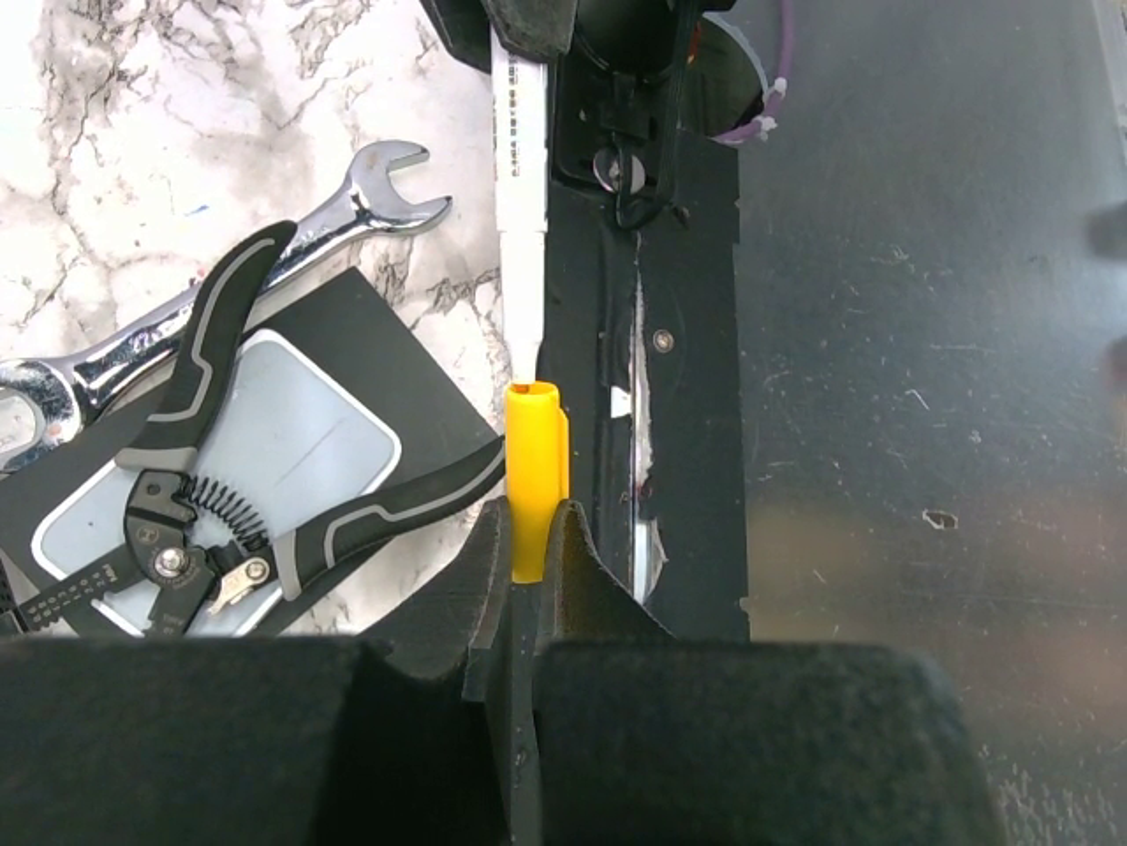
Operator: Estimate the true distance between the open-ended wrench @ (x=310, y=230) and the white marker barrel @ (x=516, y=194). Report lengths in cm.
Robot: About 21.2cm.
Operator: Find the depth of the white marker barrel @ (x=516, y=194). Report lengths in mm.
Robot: The depth is 127mm.
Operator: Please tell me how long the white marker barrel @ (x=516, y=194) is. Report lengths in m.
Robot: Probably 0.058m.
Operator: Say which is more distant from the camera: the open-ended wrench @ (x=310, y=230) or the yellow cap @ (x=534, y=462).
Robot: The open-ended wrench is more distant.
